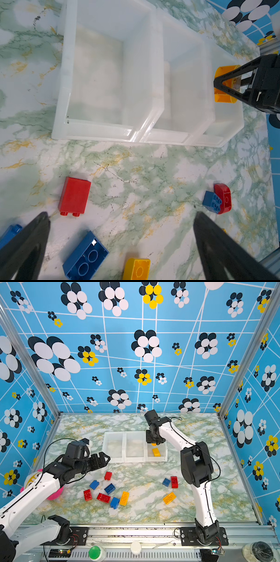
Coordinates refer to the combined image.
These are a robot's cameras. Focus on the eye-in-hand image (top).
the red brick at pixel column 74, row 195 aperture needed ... 3.4cm.
